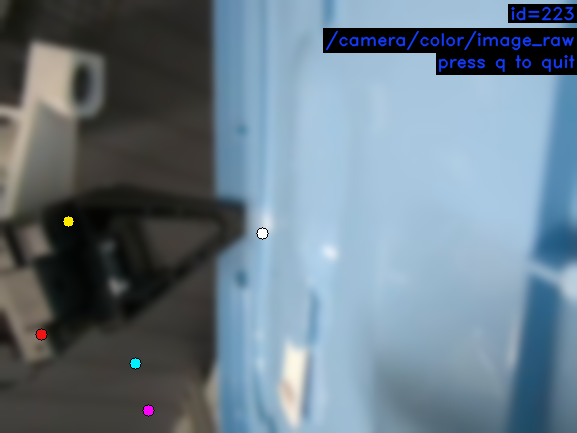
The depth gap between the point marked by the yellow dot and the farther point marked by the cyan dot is 52.0 cm.
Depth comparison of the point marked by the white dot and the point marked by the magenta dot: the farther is the point marked by the magenta dot.
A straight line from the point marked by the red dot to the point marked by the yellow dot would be 5.0 cm long.
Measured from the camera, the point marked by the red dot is 24.5 cm away.
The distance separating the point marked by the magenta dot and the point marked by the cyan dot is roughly 8.1 cm.
